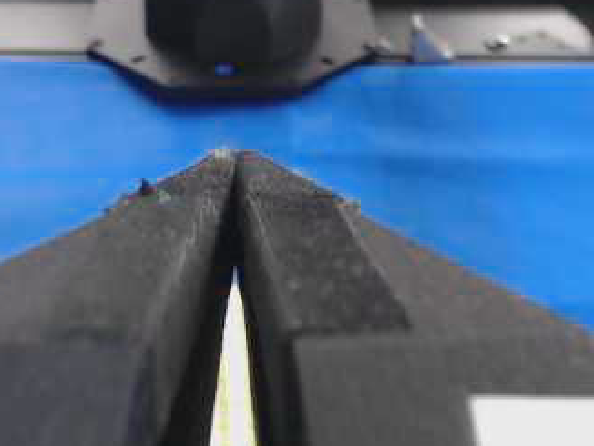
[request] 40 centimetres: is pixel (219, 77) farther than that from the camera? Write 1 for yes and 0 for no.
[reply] 1
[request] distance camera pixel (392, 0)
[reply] 91.6 centimetres or so.
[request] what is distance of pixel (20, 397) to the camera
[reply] 8.0 centimetres from the camera.
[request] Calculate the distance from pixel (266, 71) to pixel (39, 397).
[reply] I get 70.0 centimetres.
